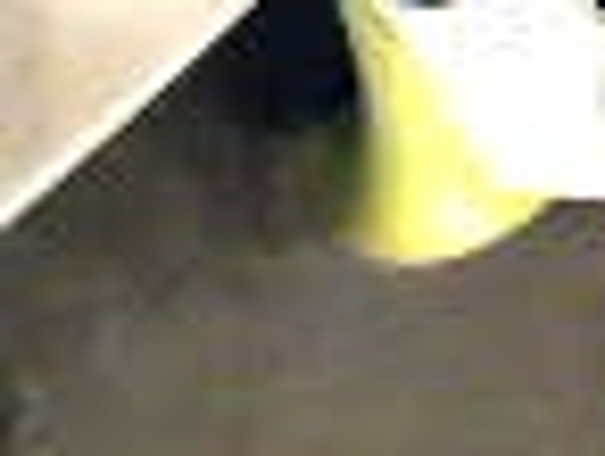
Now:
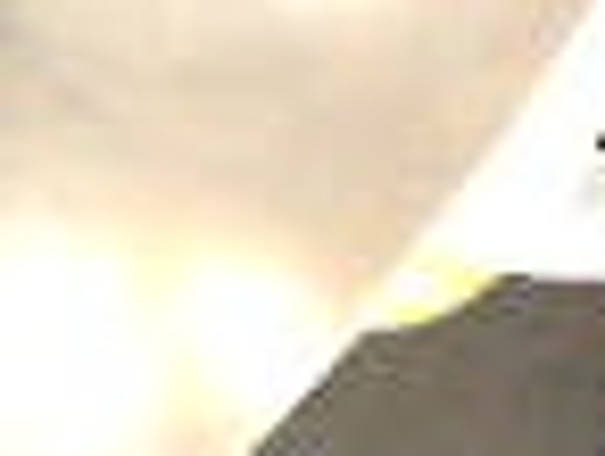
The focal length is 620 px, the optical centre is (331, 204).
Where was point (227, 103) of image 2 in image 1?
out of view
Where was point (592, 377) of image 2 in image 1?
out of view
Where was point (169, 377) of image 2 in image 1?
out of view
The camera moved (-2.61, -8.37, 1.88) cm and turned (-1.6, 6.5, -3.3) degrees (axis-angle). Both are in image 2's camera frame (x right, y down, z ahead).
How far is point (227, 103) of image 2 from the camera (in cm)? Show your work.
Match in image 1: out of view, so can't triangulate
Depth ≈ 8.9 cm
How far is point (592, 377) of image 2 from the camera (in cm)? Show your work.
Match in image 1: out of view, so can't triangulate
Depth ≈ 201.9 cm
